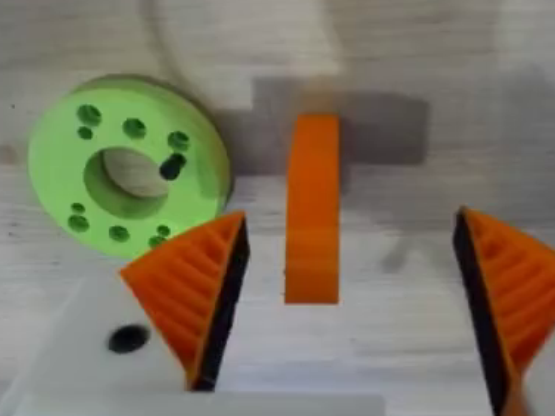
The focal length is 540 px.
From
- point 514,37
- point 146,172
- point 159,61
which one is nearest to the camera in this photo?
point 514,37

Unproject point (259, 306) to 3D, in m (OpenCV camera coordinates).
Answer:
(-0.009, 0.056, 0.310)

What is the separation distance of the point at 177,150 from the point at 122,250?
2.53 inches

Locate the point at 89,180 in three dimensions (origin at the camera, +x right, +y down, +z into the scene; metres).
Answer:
(-0.086, -0.013, 0.258)

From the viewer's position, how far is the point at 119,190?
0.905ft

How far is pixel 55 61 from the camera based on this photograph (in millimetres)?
248

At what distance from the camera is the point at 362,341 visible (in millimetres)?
318

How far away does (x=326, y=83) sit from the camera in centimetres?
24.0

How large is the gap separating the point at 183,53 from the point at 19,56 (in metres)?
0.072

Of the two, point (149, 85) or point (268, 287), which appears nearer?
point (149, 85)

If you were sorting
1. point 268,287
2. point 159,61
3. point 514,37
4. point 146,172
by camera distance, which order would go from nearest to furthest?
point 514,37 → point 159,61 → point 146,172 → point 268,287

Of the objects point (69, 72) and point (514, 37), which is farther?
point (69, 72)

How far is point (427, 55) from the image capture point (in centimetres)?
22.9

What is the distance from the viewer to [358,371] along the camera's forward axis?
330mm

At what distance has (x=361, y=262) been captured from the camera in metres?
0.289

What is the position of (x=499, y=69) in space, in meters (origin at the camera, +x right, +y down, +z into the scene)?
(0.098, -0.061, 0.228)

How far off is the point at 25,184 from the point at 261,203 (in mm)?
117

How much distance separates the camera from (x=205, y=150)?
24.1 cm

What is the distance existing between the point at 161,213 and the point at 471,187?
0.151 metres

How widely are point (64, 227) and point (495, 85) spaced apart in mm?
212

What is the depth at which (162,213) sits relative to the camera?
260 mm

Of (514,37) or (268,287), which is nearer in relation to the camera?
(514,37)

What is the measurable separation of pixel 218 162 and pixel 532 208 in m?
0.157
